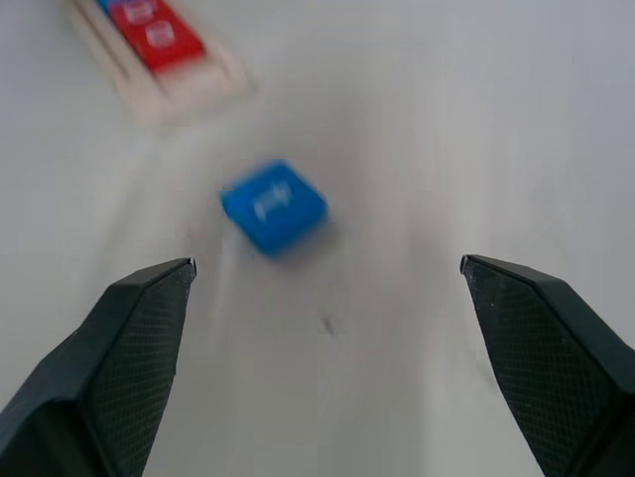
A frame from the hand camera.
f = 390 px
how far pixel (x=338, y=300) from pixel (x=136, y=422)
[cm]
About 9.9 cm apart.
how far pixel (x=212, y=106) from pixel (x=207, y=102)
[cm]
About 0.3 cm apart.
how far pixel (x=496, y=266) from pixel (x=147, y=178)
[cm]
About 16.5 cm apart.
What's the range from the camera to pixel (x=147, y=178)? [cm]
The camera is 19.2 cm from pixel (x=147, y=178).
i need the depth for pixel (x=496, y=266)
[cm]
Looks like 8.7 cm.
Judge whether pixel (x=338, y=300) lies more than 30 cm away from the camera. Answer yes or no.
No.
